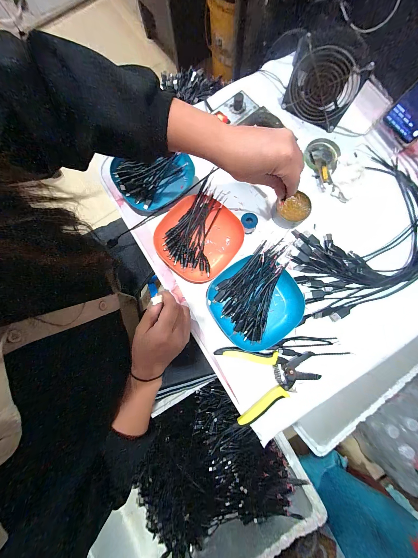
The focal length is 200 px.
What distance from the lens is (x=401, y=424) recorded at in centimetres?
57.3

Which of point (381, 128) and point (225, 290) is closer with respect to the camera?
point (225, 290)

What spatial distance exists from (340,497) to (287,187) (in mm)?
741

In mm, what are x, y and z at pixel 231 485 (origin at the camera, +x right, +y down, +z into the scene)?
(53, 491, 483)

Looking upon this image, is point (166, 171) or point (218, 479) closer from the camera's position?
point (166, 171)

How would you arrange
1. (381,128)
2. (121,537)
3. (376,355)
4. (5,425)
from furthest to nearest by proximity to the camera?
1. (121,537)
2. (381,128)
3. (376,355)
4. (5,425)

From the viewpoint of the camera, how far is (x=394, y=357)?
62.4cm

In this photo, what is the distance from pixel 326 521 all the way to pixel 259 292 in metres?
0.602

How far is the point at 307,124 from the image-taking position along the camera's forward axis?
415 mm

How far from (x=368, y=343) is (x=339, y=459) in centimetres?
48.5

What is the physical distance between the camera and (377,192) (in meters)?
0.382

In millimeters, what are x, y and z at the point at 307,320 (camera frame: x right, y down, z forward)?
(169, 71, 348)

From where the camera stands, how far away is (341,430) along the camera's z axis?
56.5 cm

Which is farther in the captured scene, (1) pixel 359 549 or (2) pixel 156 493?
(2) pixel 156 493

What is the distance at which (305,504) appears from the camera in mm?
491

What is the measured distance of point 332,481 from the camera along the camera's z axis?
54.1 centimetres

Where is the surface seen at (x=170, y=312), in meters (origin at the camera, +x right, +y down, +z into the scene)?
(-0.054, 0.046, 0.281)

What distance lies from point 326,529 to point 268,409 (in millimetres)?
446

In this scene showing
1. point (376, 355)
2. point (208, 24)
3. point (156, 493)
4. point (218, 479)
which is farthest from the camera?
point (208, 24)

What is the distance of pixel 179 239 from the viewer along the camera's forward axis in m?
0.365

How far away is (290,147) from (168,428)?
678mm

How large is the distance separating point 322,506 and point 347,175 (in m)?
0.740

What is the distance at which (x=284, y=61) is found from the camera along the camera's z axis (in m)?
0.446
